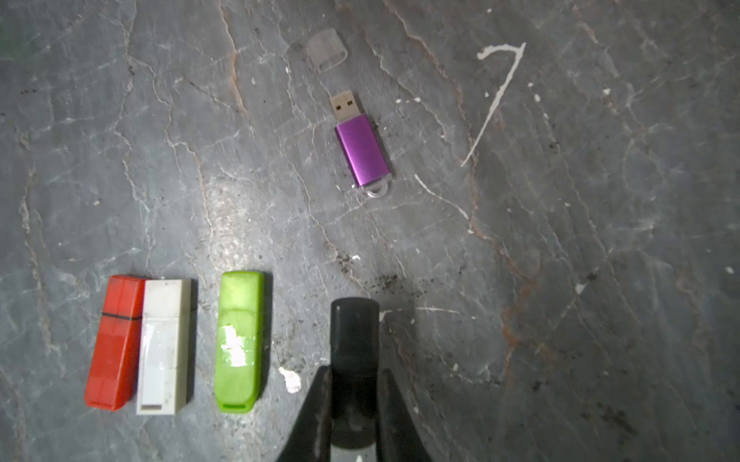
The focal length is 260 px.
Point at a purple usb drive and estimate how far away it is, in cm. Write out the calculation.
Pixel: (371, 172)
Edge pixels: (339, 94), (380, 195)
Span in pixels = √((380 - 339)² + (195 - 94)²) = 109 px
Physical span ≈ 5.1 cm
Distance from the camera = focal length · physical span / span in pixels = 260 · 5.1 / 109 = 12.2 cm
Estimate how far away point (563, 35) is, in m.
0.14
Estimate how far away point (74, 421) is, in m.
0.12
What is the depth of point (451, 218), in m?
0.13
